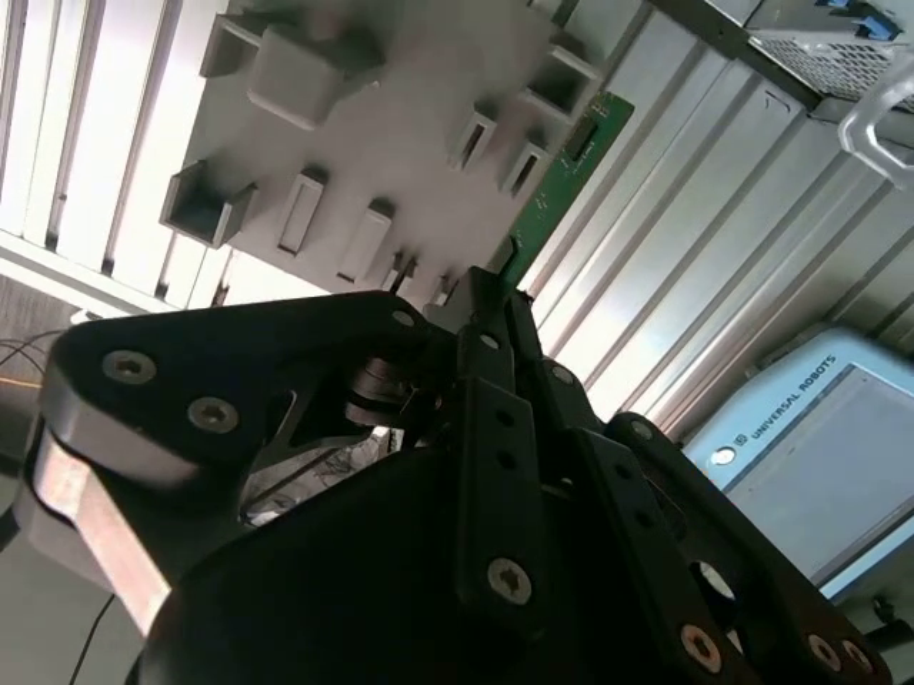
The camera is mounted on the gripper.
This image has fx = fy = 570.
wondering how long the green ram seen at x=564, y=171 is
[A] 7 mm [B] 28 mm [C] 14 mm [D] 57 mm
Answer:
D
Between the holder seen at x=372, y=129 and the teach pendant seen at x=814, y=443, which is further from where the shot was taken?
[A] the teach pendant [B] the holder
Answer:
A
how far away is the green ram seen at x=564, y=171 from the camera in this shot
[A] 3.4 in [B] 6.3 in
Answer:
B
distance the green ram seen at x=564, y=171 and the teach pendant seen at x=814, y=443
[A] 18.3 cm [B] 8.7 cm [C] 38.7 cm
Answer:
C
